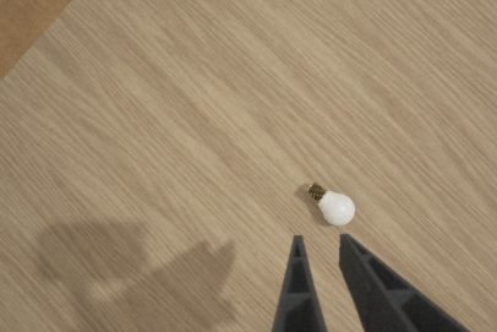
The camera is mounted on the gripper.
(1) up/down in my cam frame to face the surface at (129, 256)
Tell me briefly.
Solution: Down in the wrist-cam view.
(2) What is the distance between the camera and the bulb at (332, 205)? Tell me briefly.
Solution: 23.0 cm, roughly.
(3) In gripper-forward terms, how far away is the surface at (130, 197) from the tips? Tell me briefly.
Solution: 14.4 cm in the pointing direction.
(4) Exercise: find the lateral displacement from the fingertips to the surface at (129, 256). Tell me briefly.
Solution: Maybe 14.8 cm left.
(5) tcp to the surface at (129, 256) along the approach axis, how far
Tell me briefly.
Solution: I'd say 12.9 cm.
